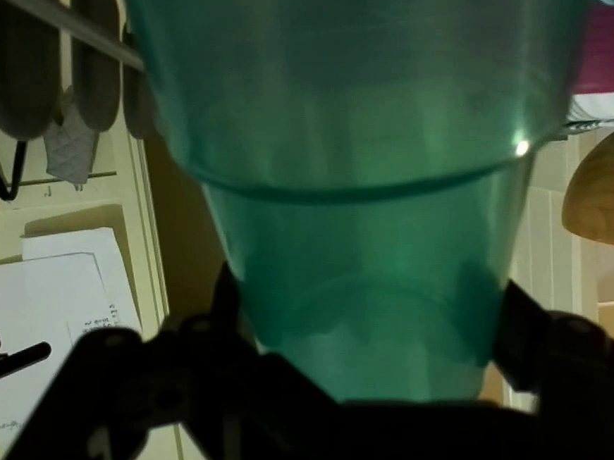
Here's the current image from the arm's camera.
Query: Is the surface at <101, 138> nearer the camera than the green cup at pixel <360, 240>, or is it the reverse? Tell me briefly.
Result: The closer one is the green cup at pixel <360, 240>.
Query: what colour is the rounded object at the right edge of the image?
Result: It's a warm brown, like wood.
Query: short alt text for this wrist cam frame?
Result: Translucent cup held close to the camera
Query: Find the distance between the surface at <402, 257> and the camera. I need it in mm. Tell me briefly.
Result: The depth is 105 millimetres.
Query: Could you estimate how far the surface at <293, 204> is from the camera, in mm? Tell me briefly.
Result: Roughly 98 millimetres.
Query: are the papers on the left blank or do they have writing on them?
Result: At least one of them has some dark handwriting on it.
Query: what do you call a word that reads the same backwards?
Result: a palindrome
